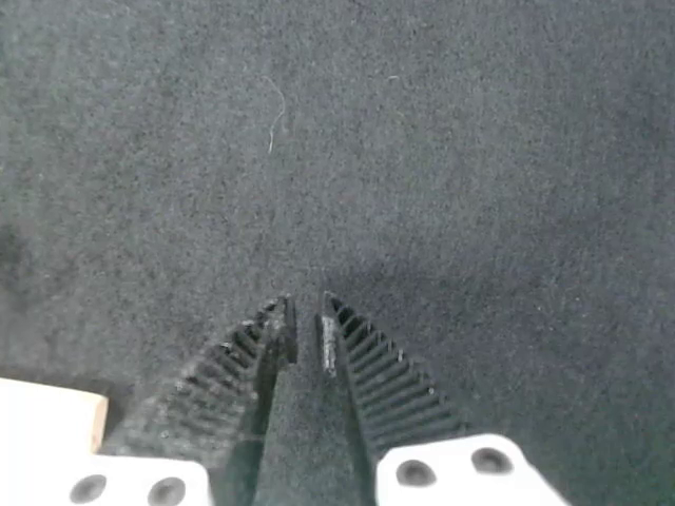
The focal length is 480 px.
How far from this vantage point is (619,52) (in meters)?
0.148

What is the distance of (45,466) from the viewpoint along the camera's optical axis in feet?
0.441

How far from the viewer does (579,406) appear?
0.474 ft

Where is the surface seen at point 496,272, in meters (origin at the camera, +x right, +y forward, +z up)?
(0.049, 0.144, -0.008)

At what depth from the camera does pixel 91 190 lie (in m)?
0.140

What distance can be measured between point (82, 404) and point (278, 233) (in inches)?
2.87

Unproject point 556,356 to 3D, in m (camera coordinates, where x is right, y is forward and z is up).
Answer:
(0.067, 0.145, -0.033)

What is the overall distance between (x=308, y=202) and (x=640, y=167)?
10.2 cm

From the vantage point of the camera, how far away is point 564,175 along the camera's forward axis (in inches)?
5.74

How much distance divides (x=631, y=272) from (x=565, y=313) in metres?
0.024

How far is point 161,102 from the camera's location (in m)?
0.141

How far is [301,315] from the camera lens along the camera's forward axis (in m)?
0.141

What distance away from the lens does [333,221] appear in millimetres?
143

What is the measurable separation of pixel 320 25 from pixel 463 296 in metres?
0.092

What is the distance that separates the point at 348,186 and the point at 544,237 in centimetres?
6.1

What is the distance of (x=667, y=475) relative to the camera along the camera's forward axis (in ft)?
0.477

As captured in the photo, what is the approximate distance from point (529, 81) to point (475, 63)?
18 millimetres

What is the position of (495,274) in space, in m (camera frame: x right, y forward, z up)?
(0.049, 0.144, -0.009)
